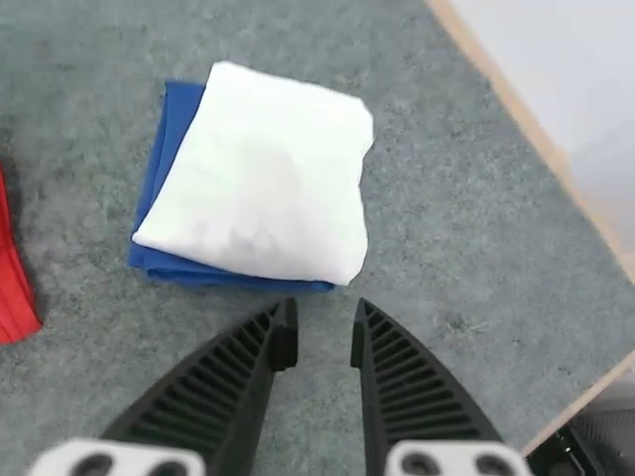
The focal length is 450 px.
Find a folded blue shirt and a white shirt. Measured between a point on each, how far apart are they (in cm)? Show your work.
Folded blue shirt: pixel (174, 130), depth ≈ 29.2 cm
White shirt: pixel (269, 189), depth ≈ 27.9 cm
Difference across the image ≈ 7.4 cm
Depth difference = 29.2 − 27.9 = 1.3 cm
Distance = √(difference across the image² + depth difference²) = √(7.4² + 1.3²) = 7.5 cm
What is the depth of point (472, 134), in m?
0.380
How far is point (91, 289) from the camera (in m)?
0.268
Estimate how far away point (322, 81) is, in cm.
35.5
